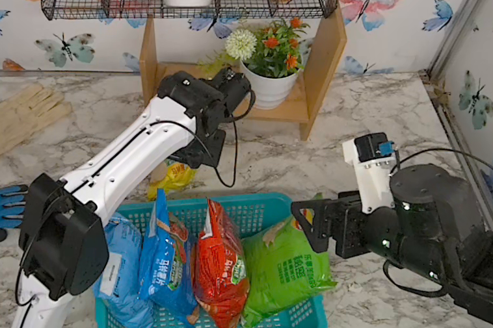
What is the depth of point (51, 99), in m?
1.166
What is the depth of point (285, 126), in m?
1.120
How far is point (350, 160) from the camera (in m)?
0.602
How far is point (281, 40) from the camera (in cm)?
97.1
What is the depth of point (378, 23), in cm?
114.3
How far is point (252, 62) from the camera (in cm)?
100.1
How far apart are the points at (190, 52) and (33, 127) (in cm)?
40.4
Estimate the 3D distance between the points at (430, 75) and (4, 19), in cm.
106.5
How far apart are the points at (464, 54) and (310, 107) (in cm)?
45.2
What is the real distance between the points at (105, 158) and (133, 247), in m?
0.249
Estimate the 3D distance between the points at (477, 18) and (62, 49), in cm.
96.7
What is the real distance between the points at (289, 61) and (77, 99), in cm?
51.7
